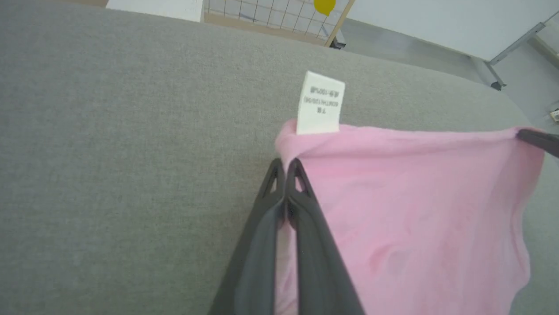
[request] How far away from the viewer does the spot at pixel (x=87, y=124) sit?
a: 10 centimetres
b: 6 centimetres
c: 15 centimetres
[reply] c
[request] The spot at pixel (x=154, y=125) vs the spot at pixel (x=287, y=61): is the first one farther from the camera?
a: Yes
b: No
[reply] b
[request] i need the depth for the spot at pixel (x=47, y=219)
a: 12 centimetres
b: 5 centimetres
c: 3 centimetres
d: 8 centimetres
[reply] a
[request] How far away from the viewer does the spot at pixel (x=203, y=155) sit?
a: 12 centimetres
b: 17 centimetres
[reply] b
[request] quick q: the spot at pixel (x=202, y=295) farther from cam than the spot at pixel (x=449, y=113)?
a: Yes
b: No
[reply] b
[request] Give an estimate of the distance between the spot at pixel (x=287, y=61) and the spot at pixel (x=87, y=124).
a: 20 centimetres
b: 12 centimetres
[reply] a
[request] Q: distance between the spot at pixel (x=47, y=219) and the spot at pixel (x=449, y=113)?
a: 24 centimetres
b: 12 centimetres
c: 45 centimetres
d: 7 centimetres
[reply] c
